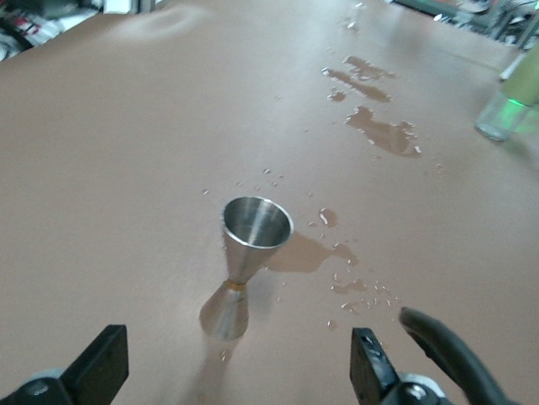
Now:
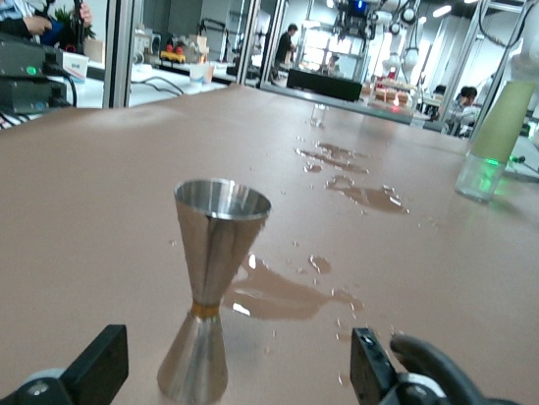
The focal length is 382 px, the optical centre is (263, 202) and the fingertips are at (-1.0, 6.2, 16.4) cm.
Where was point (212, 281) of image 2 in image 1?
[244, 274]
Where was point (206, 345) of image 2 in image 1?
[236, 307]
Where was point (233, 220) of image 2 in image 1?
[264, 250]
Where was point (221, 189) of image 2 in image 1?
[256, 212]
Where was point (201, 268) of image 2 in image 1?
[237, 268]
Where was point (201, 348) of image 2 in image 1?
[232, 308]
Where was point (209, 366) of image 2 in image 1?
[237, 318]
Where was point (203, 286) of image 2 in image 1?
[237, 276]
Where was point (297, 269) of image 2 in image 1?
[308, 222]
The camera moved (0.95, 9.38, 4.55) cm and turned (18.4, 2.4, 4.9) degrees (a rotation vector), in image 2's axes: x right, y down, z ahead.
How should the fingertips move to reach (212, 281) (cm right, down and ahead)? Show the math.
In image 1: (244, 274)
Lens distortion: small
With the camera's turn undone = (244, 274) rotated by (-18.4, -2.4, -4.9) degrees = (237, 417)
Disparity in y = 417 - 281 = 136 px
Pixels from centre = 417 - 202 = 215 px
Depth = (focal length · move down - pixels from centre · move ahead) / disparity = (382 · 9.38 - 215 · 4.55) / 136 = (3583.16 - 978.25) / 136 = 2604.91 / 136 = 19.2 cm
Right of the camera = (x - centre x) · depth / focal length = (212 - 263) · 19.2 / 382 = -2.6 cm
Down from the camera = (y - centre y) · depth / focal length = (281 - 202) · 19.2 / 382 = 4.0 cm
From the fingertips = (right, down, depth) - fingertips = (-2.6, 4.0, 19.2) - (-1.0, 6.2, 16.4) = (-1.6, -2.2, 2.8) cm
Between the fingers? no
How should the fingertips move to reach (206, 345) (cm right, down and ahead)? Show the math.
In image 1: (236, 307)
Lens distortion: small
With the camera's turn undone = (236, 307) rotated by (-18.4, -2.4, -4.9) degrees = (231, 461)
Disparity in y = 461 - 345 = 116 px
Pixels from centre = 461 - 202 = 259 px
Depth = (focal length · move down - pixels from centre · move ahead) / disparity = (382 · 9.38 - 259 · 4.55) / 116 = (3583.16 - 1178.45) / 116 = 2404.71 / 116 = 20.7 cm
Right of the camera = (x - centre x) · depth / focal length = (206 - 263) · 20.7 / 382 = -3.1 cm
Down from the camera = (y - centre y) · depth / focal length = (345 - 202) · 20.7 / 382 = 7.7 cm
From the fingertips = (right, down, depth) - fingertips = (-3.1, 7.7, 20.7) - (-1.0, 6.2, 16.4) = (-2.1, 1.5, 4.3) cm
Between the fingers? no
